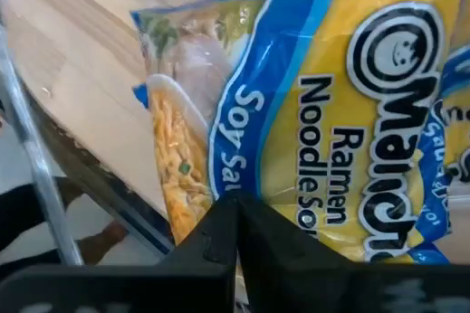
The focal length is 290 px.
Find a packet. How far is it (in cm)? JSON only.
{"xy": [292, 80], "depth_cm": 8.4}
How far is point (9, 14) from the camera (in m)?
0.212
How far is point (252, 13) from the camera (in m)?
0.084
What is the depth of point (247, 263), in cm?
9.2
